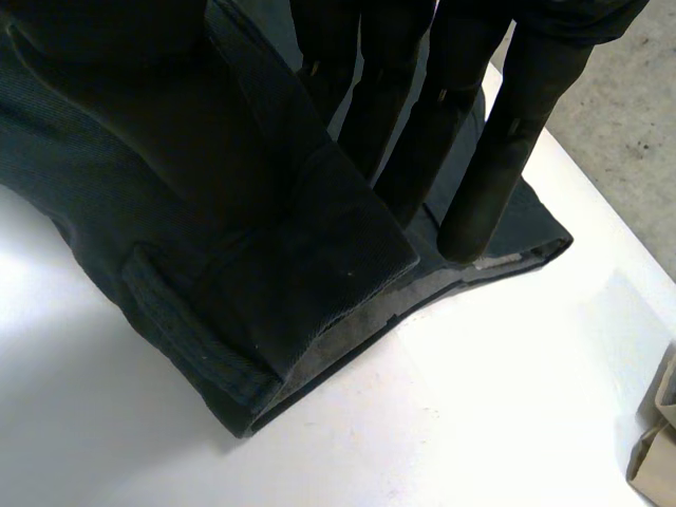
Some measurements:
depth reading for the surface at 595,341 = 33.9 cm
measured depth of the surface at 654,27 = 52.6 cm
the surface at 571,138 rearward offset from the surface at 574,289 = 24.5 cm
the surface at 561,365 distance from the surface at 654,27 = 49.4 cm
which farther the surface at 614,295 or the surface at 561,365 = The surface at 614,295
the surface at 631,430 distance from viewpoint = 29.8 cm
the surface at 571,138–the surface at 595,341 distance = 38.9 cm
